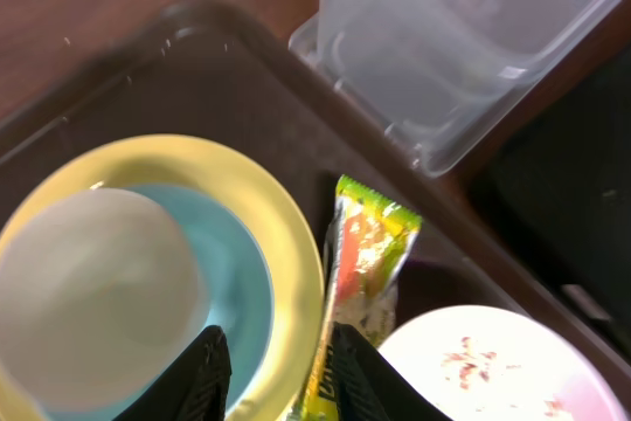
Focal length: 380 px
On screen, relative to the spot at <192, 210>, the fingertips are lower.
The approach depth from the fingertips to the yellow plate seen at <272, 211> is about 12.9cm.
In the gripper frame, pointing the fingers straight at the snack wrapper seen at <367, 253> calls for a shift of 5.4cm to the right and 4.6cm down.
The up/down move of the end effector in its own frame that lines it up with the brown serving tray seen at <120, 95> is 3.0cm up.
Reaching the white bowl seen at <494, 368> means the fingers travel 11.4cm to the right, 8.7cm down and 6.8cm forward.
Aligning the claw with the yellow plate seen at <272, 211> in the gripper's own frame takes 0.1cm to the left and 2.5cm down.
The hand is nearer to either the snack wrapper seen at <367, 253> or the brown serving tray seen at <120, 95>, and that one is the snack wrapper.
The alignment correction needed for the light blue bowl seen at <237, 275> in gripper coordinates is 1.9cm to the left and 4.6cm down.
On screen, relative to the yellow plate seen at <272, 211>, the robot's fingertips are lower.
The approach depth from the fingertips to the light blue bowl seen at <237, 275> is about 9.3cm.
